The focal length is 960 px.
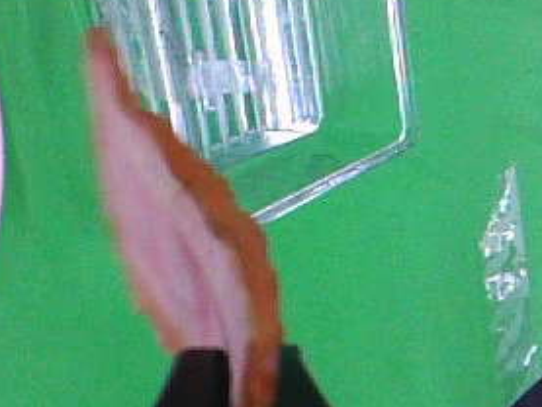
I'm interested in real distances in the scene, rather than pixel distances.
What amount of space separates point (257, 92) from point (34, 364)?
5.88 inches

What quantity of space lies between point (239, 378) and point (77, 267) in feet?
0.85

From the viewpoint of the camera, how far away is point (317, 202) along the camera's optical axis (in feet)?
1.50

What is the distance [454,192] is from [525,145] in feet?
0.26

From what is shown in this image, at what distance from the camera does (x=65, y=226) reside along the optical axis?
1.152ft

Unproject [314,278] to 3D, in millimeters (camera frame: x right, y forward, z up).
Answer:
(20, 462, -36)

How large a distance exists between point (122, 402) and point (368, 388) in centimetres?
16.4

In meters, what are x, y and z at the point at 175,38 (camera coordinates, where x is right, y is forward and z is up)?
(-0.038, 0.379, 0.066)

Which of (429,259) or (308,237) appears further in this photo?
(429,259)

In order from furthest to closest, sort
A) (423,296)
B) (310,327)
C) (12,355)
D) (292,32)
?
(423,296)
(310,327)
(292,32)
(12,355)

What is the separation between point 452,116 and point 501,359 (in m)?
0.16

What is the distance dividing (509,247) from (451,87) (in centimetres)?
12.1

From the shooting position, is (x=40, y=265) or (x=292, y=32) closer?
(x=40, y=265)

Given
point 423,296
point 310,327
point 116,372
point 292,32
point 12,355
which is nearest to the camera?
point 12,355

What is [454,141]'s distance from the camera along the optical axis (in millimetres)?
538

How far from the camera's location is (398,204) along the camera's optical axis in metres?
0.51

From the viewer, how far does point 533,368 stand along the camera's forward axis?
0.63 meters

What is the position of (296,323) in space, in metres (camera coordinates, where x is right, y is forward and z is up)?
(0.012, 0.456, -0.056)

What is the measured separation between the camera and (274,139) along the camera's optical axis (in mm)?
427

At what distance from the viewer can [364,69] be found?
0.45 m

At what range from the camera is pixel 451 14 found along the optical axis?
0.52 meters

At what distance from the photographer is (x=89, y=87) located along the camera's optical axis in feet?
1.15

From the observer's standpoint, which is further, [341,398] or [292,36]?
[341,398]
